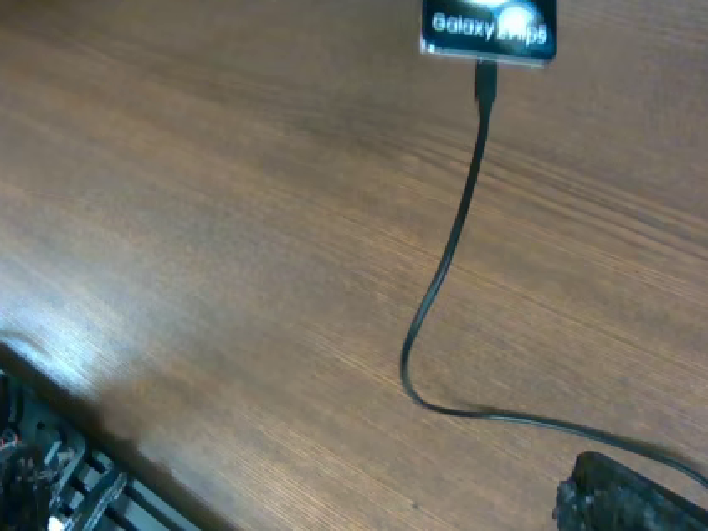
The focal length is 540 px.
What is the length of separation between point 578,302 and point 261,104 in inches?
12.94

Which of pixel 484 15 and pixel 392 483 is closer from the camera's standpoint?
pixel 484 15

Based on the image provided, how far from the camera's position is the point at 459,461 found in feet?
1.21

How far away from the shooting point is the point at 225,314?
446 millimetres

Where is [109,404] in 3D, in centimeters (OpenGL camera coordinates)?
(-20.6, -11.7, -44.0)

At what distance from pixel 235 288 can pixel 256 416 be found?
0.354ft

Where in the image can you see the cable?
(447, 260)

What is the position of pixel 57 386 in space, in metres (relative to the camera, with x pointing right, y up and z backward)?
(-0.261, -0.106, -0.456)

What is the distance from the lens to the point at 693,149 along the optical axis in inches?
16.28

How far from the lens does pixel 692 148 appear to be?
414 millimetres

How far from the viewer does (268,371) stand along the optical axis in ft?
1.38

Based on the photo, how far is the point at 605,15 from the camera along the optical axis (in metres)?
0.47

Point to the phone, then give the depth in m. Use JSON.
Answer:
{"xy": [492, 17], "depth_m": 0.272}

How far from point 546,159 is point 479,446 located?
0.732ft

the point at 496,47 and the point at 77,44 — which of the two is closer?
the point at 496,47

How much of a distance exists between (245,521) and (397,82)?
0.38m

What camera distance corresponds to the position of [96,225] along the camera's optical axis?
50.9cm

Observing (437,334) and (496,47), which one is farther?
(437,334)

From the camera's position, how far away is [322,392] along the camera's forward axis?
1.332 ft
